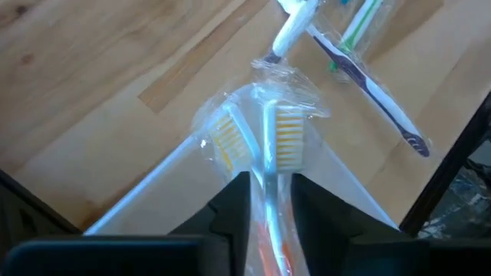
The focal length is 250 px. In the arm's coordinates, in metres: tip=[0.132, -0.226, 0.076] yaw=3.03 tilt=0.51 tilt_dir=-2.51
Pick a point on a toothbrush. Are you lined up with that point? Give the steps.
Toothbrush: at (360, 23)
Where the gripper would land: (270, 183)
Gap right in the image: about 0.121 m
Gap up in the image: about 0.118 m
Image right, in the arm's axes = (cos(yaw), sin(yaw)) = (cos(3.03), sin(3.03)) = (-0.994, 0.111)
Image up, in the arm's axes = (-sin(yaw), cos(yaw)) = (-0.111, -0.994)
Move = gap right * image right + gap up * image up = 0.121 * (-0.994, 0.111) + 0.118 * (-0.111, -0.994) = (-0.133, -0.104) m
New position = tip + move = (0.132, -0.226) + (-0.133, -0.104) = (-0.001, -0.330) m
Length of the move = sqrt((-0.133)^2 + (-0.104)^2) = 0.169 m
Lined up (within 0.02 m)? 0.169 >= 0.02, so no
